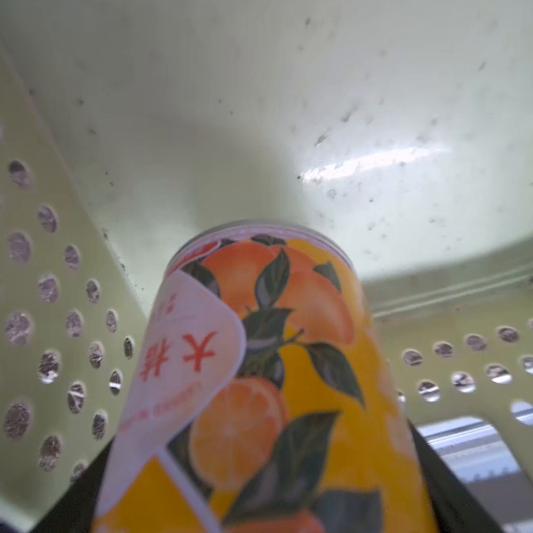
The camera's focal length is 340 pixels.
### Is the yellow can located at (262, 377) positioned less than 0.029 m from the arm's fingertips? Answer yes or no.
No.

